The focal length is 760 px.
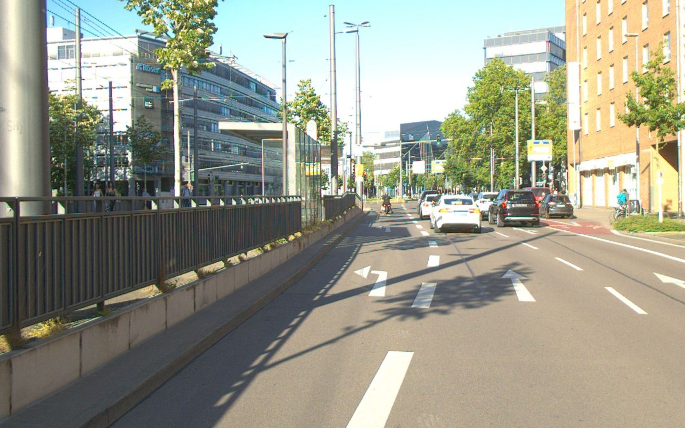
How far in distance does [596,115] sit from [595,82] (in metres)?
2.65

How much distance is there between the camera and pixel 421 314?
9.78 meters

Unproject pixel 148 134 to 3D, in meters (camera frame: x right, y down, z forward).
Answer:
(-11.45, -4.50, 45.67)

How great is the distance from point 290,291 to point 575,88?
196 feet

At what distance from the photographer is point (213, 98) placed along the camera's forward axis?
3631cm

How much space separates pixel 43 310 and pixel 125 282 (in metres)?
1.55

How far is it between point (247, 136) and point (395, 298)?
11584 millimetres

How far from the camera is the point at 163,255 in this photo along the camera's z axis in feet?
26.6

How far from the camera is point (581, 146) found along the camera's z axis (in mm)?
66602

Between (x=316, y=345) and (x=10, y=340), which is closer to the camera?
(x=10, y=340)

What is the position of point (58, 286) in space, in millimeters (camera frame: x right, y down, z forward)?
(-2110, 509, 5839)

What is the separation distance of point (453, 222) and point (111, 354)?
23877 mm

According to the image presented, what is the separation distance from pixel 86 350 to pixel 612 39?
190ft

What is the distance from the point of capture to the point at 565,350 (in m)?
7.55

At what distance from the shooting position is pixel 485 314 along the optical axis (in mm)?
9887

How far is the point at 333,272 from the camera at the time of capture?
14.8 metres

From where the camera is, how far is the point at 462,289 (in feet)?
40.1

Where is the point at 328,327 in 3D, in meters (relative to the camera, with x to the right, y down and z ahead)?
(-0.16, 1.25, 8.84)

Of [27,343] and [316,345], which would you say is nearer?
[27,343]

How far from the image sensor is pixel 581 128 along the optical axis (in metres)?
66.1

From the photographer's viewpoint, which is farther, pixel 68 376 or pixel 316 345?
pixel 316 345

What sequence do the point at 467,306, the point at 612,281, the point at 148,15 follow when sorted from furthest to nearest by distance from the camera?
the point at 612,281, the point at 148,15, the point at 467,306

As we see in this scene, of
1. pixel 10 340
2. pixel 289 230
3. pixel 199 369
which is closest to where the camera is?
pixel 10 340
